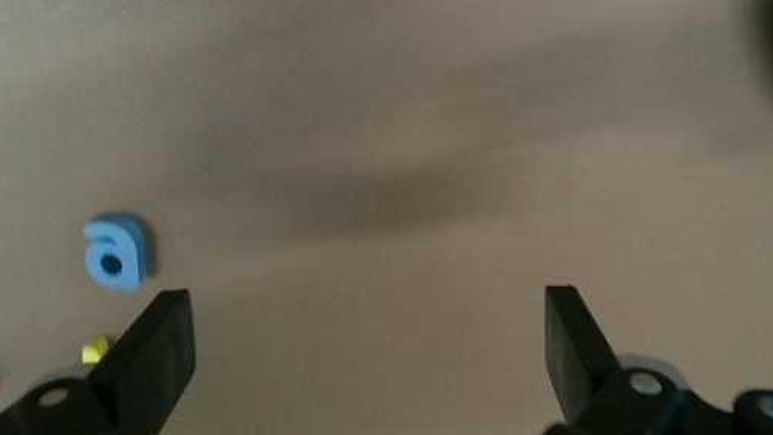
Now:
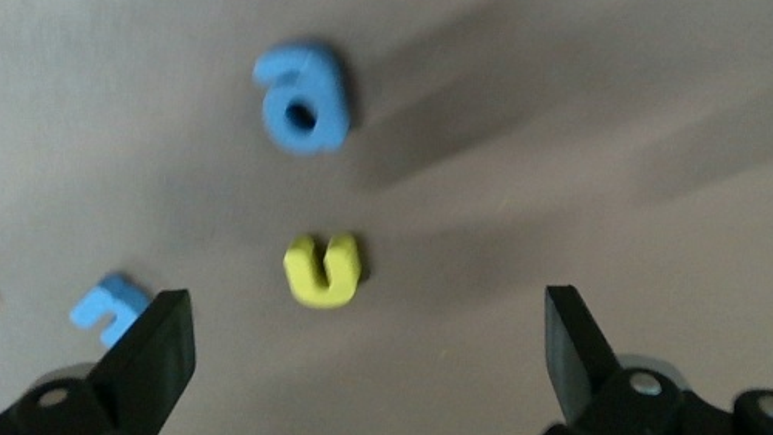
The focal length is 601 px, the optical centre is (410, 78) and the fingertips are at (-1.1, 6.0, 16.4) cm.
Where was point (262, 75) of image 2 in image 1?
[88, 232]
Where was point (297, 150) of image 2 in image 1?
[105, 284]
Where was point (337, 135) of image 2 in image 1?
[136, 281]
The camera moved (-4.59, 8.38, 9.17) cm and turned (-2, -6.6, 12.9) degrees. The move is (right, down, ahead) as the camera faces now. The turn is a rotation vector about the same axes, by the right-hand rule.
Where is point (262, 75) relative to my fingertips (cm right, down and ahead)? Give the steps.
Match in image 1: (88, 232)
Lens distortion: small
With the camera's turn undone = (88, 232) rotated by (2, 6.6, -12.9) degrees = (211, 259)
Shift in y = 259 − 75 = 184 px
Pixels from centre = 259 − 78 = 181 px
Depth = (focal length × move down − pixels from centre × move ahead) ÷ shift = (601 × 8.38 − 181 × 9.17) ÷ 184 = (5036.38 − 1659.77) ÷ 184 = 3376.61 ÷ 184 = 18.4 cm
Right of the camera = (x − centre x) × depth ÷ focal length = (262 − 410) × 18.4 ÷ 601 = -4.5 cm
Down from the camera = (y − centre y) × depth ÷ focal length = (75 − 78) × 18.4 ÷ 601 = -0.1 cm
From the fingertips = (right, down, depth) − fingertips = (-4.5, -0.1, 18.4) − (-1.1, 6.0, 16.4) = (-3.4, -6.1, 2.0) cm
Between the fingers? no
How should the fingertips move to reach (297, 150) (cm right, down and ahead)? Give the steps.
Match in image 1: (105, 284)
Lens distortion: small
With the camera's turn undone = (105, 284) rotated by (2, 6.6, -12.9) degrees = (237, 304)
Shift in y = 304 − 150 = 154 px
Pixels from centre = 304 − 78 = 226 px
Depth = (focal length × move down − pixels from centre × move ahead) ÷ shift = (601 × 8.38 − 226 × 9.17) ÷ 154 = (5036.38 − 2072.42) ÷ 154 = 2963.96 ÷ 154 = 19.2 cm
Right of the camera = (x − centre x) × depth ÷ focal length = (297 − 410) × 19.2 ÷ 601 = -3.6 cm
Down from the camera = (y − centre y) × depth ÷ focal length = (150 − 78) × 19.2 ÷ 601 = 2.3 cm
From the fingertips = (right, down, depth) − fingertips = (-3.6, 2.3, 19.2) − (-1.1, 6.0, 16.4) = (-2.5, -3.7, 2.8) cm
Between the fingers? no
